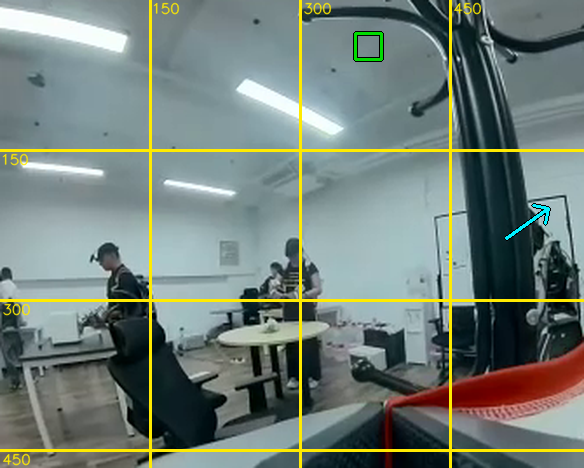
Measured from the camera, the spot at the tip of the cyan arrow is 1.47 metres away.
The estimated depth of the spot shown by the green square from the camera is 2.65 metres.
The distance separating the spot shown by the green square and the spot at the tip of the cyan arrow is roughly 2.53 metres.
